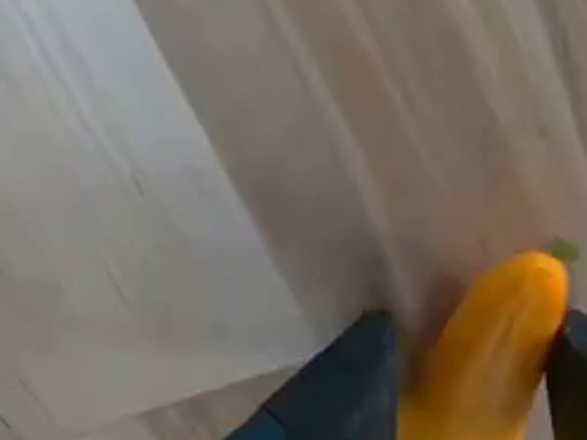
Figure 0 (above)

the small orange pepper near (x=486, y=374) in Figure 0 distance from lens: 3.8 inches.
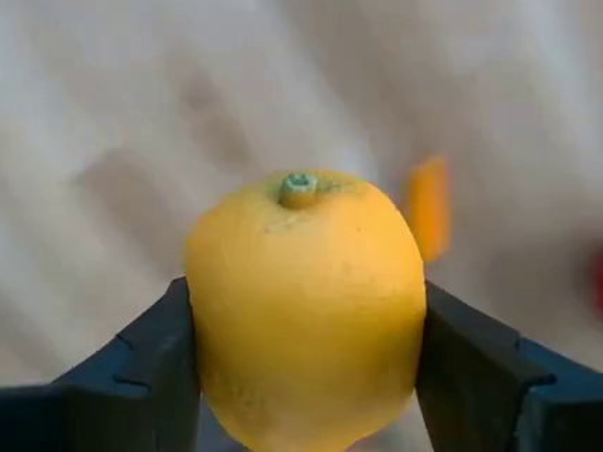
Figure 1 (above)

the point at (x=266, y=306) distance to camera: 3.2 inches.
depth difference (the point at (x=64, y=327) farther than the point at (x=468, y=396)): 7.4 inches.
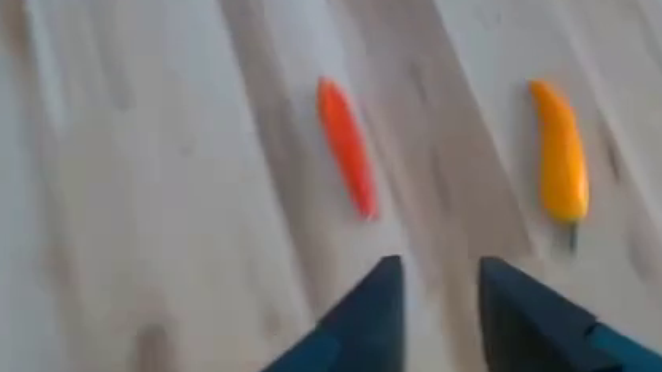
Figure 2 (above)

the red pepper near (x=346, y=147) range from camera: 7.9 inches.
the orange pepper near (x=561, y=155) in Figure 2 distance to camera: 7.0 inches.
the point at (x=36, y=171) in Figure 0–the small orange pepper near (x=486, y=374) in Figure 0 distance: 2.5 inches.
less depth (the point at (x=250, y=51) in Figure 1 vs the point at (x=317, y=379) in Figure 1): The point at (x=317, y=379) in Figure 1.
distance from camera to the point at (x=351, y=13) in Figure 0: 3.6 inches.
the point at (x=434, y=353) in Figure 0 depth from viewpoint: 4.1 inches.
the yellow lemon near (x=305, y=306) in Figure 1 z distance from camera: 3.2 inches.
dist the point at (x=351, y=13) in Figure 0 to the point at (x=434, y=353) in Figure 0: 1.8 inches.
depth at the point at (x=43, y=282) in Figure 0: 4.5 inches.
